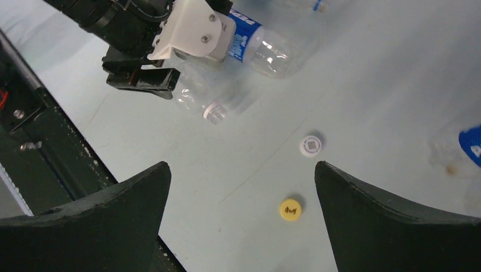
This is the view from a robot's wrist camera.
[request] In a left-to-right mirrored copy of this picture, which half holds the bottle at [460, 141]: right or left?
[reply] left
[request] After a quarter turn counterclockwise, is the bottle at [460, 141] above or below the yellow cap at [289, 209]?
[reply] above
